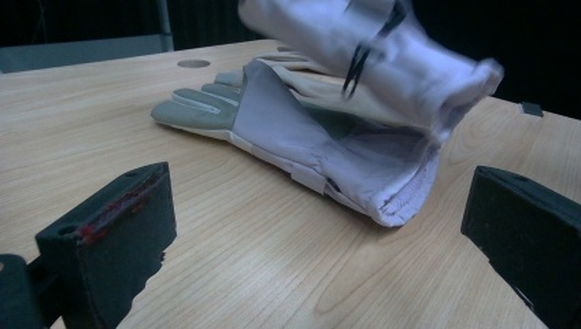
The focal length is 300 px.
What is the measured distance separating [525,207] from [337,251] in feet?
0.36

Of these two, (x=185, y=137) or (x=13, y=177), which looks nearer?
(x=13, y=177)

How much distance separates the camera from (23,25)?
780 millimetres

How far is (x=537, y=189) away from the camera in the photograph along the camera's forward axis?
0.239 feet

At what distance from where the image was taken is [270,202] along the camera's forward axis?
0.657 feet

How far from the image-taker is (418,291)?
0.493 feet

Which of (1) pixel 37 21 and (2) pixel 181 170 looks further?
(1) pixel 37 21

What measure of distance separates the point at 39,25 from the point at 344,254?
3.376 feet

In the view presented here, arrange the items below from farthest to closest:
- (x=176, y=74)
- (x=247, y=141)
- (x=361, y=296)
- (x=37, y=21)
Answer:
1. (x=37, y=21)
2. (x=176, y=74)
3. (x=247, y=141)
4. (x=361, y=296)

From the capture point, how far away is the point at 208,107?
0.892 ft

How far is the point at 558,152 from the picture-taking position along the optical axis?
28.4 cm

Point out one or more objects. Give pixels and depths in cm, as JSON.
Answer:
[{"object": "grey glove", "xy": [274, 129], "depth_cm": 22.6}]

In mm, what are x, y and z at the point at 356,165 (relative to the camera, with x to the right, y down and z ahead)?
(42, 0, 188)

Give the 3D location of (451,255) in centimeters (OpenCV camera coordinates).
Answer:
(9.3, 5.2, 17.1)

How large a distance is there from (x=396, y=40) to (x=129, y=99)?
0.29 metres

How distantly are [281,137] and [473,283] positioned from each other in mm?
146

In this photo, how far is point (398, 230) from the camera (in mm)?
185

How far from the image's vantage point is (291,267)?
0.16 m
